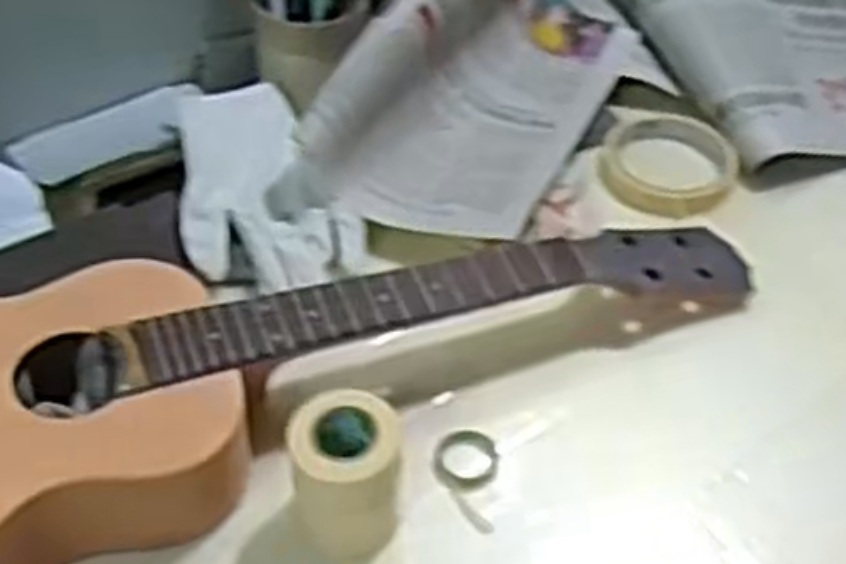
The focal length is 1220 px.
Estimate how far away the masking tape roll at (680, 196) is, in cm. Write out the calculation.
Endpoints: (597, 165), (739, 165)
Real size ≈ 9.9 cm
Size in pixels = 739 - 597 = 142 px
Depth = focal length · real size / size in pixels = 1220 · 9.9 / 142 = 85.1 cm
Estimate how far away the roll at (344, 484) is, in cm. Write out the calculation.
Endpoints: (344, 389), (344, 559)
Real size ≈ 8.8 cm
Size in pixels = 559 - 389 = 170 px
Depth = focal length · real size / size in pixels = 1220 · 8.8 / 170 = 63.2 cm
